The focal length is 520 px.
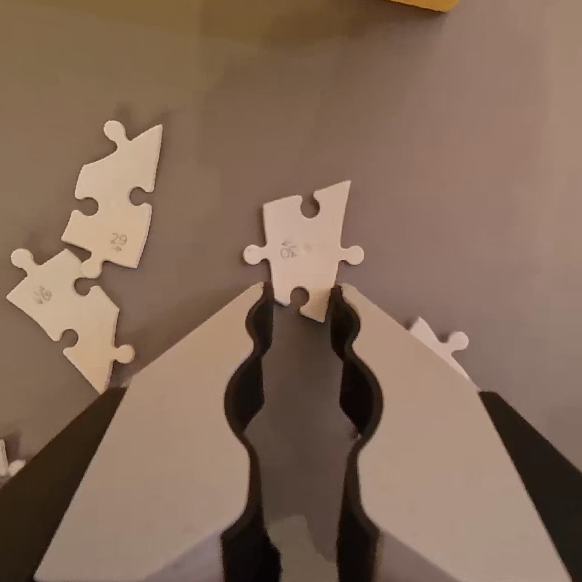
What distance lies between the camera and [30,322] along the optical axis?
0.159 meters

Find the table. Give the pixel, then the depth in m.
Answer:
(110, 33), 0.158 m

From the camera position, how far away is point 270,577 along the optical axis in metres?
0.155

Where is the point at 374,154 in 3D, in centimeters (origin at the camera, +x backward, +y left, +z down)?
(-15.5, -2.5, -3.9)

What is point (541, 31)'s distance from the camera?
0.153 m

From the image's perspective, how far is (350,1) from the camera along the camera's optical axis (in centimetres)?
15.6

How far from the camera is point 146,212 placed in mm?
156

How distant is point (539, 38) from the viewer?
0.502 ft

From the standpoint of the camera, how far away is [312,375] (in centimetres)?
15.6

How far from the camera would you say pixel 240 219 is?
0.515 ft

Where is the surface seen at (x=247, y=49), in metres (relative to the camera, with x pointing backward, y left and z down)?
(-0.157, 0.012, -0.068)

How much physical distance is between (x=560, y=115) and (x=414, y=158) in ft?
0.141
